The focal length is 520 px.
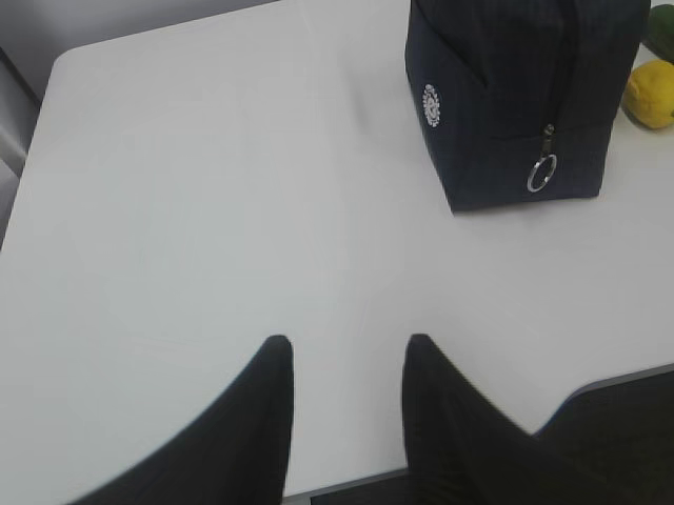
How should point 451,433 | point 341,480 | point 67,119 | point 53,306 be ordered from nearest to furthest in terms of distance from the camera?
point 451,433, point 341,480, point 53,306, point 67,119

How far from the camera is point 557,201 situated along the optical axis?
1.149 ft

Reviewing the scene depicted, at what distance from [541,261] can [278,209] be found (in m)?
0.189

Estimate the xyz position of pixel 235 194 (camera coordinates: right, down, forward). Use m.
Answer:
(-0.081, -0.033, 0.413)

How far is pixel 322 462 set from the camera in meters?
0.275

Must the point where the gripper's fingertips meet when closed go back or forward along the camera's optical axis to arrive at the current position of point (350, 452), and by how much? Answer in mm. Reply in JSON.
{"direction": "forward", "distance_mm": 155}

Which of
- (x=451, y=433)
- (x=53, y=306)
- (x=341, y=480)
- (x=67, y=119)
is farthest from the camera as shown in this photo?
(x=67, y=119)

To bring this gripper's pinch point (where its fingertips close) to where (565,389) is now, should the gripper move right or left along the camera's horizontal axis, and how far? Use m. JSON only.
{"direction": "right", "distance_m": 0.117}

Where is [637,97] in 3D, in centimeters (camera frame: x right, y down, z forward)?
(21.3, -9.8, 37.1)

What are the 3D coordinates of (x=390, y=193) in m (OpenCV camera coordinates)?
(0.039, -0.031, 0.383)

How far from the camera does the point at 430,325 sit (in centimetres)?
31.1

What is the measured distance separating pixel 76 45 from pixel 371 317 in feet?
1.683

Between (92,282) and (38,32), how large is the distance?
364mm

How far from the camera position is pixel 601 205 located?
34.1 centimetres

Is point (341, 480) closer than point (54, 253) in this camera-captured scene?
Yes

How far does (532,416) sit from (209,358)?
19.1cm

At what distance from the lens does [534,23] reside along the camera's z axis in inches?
9.16

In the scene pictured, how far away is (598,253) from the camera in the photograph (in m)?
0.320

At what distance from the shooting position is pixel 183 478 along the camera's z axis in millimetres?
67

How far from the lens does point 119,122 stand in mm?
505

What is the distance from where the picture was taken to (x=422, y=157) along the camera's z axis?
1.310 ft

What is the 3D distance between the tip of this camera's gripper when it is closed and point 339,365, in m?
0.191

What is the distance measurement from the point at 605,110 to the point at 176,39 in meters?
0.474

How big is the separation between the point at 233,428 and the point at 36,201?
448mm

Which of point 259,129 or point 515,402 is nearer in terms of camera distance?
point 515,402

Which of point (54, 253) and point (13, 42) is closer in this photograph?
point (54, 253)

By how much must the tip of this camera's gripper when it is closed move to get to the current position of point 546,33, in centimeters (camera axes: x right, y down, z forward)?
(9.2, -12.3, 11.4)
